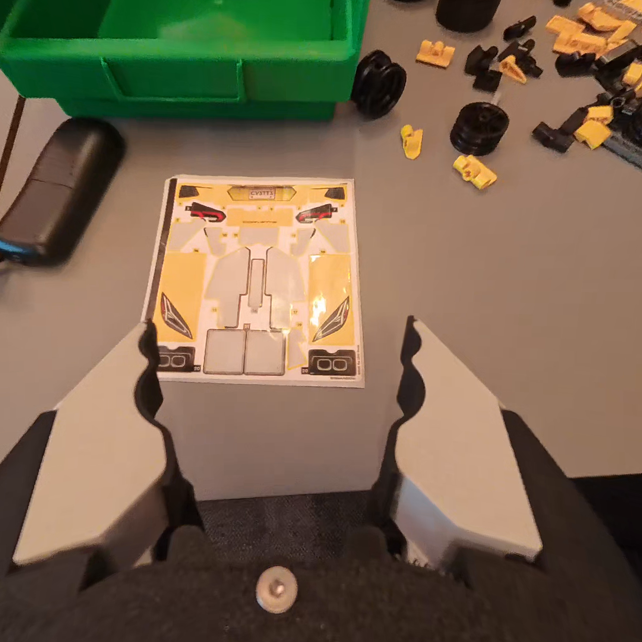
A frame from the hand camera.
what is distance of pixel <169, 180> to the camera
Answer:
22.2 cm
how far away is pixel <565, 431> from the camera in this shot
Answer:
17.2 cm
Is pixel <479, 370> out past 30 cm from the camera? Return a boolean.
Answer:
false
What's the distance from my viewpoint to pixel <566, 518>?
Answer:
6.5 cm
Let me know the depth of pixel <492, 470>.
Answer:
7.3 cm
